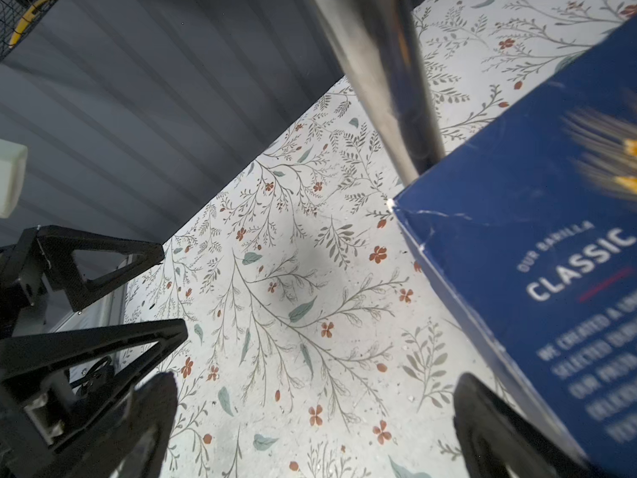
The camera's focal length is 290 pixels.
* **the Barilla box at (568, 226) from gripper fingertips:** 0.091 m
